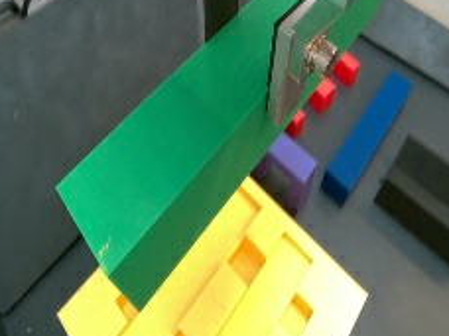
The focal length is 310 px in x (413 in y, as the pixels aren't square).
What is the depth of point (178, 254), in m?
0.140
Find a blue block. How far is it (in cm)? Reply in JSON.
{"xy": [349, 164], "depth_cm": 41.8}
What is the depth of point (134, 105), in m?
0.450
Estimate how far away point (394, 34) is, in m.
0.563
